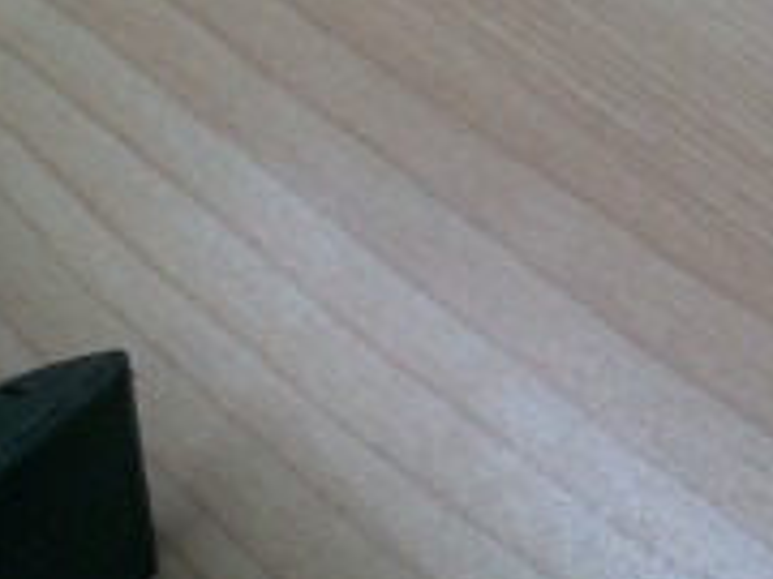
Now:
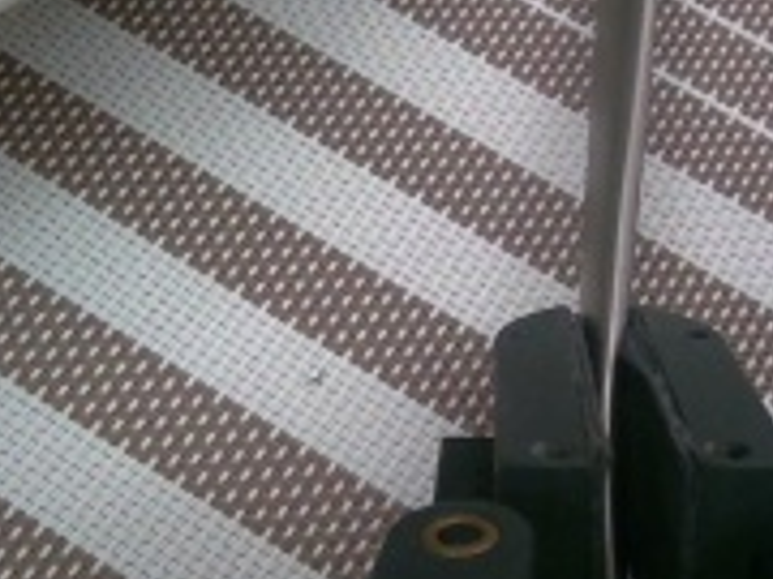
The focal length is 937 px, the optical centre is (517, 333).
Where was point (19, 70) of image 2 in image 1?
out of view
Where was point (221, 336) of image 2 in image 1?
out of view
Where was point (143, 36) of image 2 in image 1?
out of view
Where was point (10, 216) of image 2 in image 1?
out of view
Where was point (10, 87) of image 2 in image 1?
out of view
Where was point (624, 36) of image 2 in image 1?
out of view
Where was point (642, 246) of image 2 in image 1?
out of view
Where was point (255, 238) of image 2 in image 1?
out of view
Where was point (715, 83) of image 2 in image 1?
out of view
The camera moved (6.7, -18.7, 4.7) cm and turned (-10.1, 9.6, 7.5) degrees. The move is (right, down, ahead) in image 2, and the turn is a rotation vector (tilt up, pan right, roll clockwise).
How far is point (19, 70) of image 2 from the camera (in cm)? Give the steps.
In image 1: out of view, so can't triangulate
Estimated depth ≈ 12.1 cm
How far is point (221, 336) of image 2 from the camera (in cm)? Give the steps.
In image 1: out of view, so can't triangulate
Estimated depth ≈ 11.3 cm
